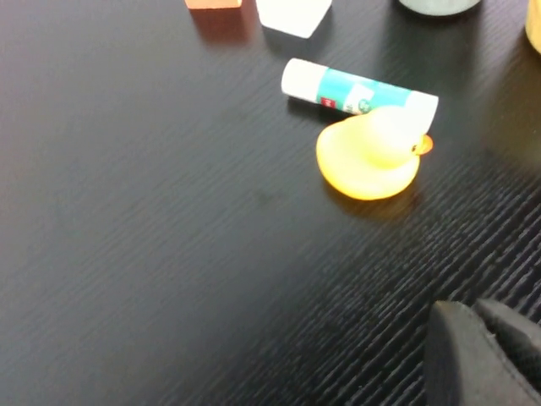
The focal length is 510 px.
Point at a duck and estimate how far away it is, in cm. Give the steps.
Pixel: (368, 154)
Endpoints: (321, 173), (430, 137)
Size in pixels = √((430 − 321)² + (173 − 137)²) = 115 px
True size ≈ 5.2 cm
Distance from the camera = focal length × true size / size in pixels = 510 × 5.2 / 115 = 23.1 cm
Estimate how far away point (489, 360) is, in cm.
8.5
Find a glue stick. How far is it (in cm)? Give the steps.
Pixel: (310, 82)
Endpoints: (283, 75), (434, 115)
Size in pixels = √((434 − 283)² + (115 − 75)²) = 156 px
True size ≈ 8.0 cm
Distance from the camera = focal length × true size / size in pixels = 510 × 8.0 / 156 = 26.2 cm
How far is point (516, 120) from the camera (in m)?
0.259
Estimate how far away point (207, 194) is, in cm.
26.8
